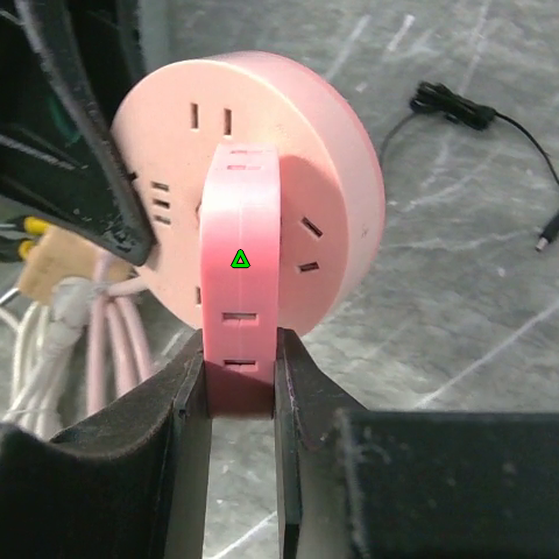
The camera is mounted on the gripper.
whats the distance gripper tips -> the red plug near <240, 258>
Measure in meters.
0.05m
